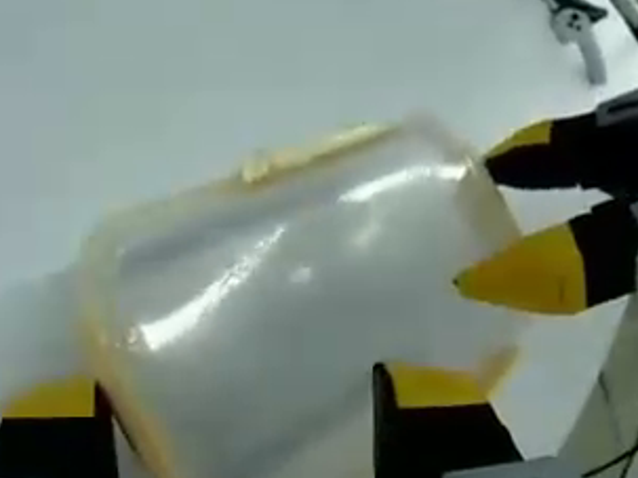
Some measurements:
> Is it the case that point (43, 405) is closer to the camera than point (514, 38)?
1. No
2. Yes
2. Yes
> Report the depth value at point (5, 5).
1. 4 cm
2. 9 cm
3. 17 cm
3. 17 cm
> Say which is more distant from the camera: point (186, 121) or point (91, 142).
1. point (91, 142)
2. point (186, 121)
2. point (186, 121)
